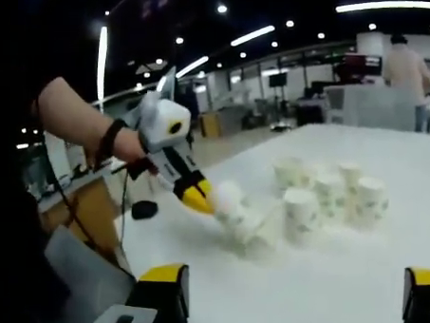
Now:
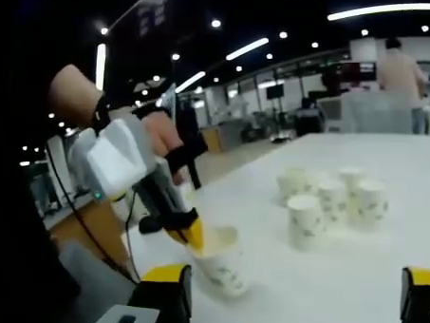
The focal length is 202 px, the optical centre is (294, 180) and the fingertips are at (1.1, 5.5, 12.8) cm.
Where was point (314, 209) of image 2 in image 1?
[310, 204]
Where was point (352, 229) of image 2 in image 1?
[350, 226]
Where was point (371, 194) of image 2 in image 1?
[371, 192]
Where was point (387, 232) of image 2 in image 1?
[386, 232]
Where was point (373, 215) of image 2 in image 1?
[372, 213]
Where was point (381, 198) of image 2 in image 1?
[380, 196]
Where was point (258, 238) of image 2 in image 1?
[252, 230]
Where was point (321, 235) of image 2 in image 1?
[317, 230]
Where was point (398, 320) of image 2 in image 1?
[400, 320]
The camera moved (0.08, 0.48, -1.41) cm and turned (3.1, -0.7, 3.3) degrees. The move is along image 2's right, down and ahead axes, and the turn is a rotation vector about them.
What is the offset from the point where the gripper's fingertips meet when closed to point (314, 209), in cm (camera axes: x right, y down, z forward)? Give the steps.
Same point in image 1: (310, 204)
Lens distortion: small
With the camera's turn undone = (310, 204) rotated by (-3.1, 0.7, -3.3) degrees = (314, 214)
Disparity in y = 214 - 209 = 5 px, too small to triangulate
Depth by eye ~ 30.4 cm
Right of the camera ~ 3.1 cm
Down from the camera ~ 4.5 cm
From the fingertips = (right, down, depth) - fingertips = (3.1, 4.5, 30.4) - (1.1, 5.5, 12.8) = (2.0, -1.0, 17.6) cm
If I closed now, would that point be between the fingertips? no
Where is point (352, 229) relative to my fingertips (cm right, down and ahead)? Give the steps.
Same point in image 1: (350, 226)
Lens distortion: small
With the camera's turn undone = (350, 226) rotated by (-3.1, 0.7, -3.3) degrees = (356, 234)
Disparity in y = 234 - 229 = 5 px, too small to triangulate
Depth by eye ~ 35.6 cm
Right of the camera ~ 10.9 cm
Down from the camera ~ 9.2 cm
From the fingertips = (right, down, depth) - fingertips = (10.9, 9.2, 35.6) - (1.1, 5.5, 12.8) = (9.8, 3.7, 22.8) cm
If I closed now, would that point be between the fingertips? no
